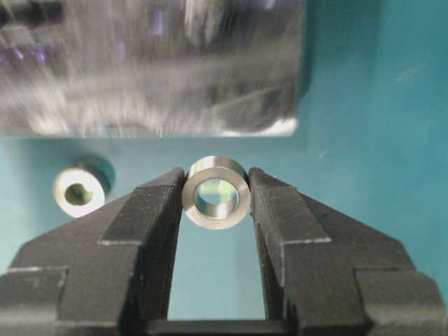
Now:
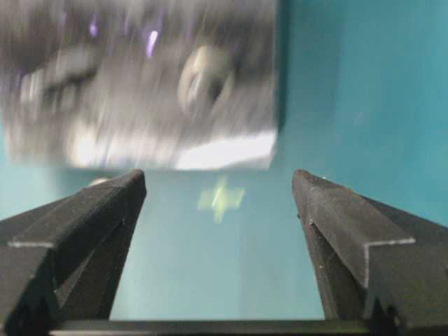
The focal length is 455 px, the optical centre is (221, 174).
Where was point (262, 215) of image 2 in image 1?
hidden
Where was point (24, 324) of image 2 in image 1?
on the gripper
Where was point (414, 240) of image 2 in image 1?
on the gripper
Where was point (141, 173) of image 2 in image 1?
on the gripper
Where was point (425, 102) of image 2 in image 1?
out of view
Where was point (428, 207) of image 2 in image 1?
out of view
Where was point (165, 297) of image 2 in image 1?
hidden
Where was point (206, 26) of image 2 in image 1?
out of view
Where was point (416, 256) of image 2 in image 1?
on the gripper
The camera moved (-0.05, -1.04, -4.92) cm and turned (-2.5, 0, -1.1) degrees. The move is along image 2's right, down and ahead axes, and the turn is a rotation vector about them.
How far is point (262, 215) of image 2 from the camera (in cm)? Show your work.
Same point in image 1: hidden, so can't triangulate
Depth by eye ≈ 29.4 cm
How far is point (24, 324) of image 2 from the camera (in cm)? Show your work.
Same point in image 1: it moves with the camera, so can't triangulate
Depth by eye ≈ 8.0 cm
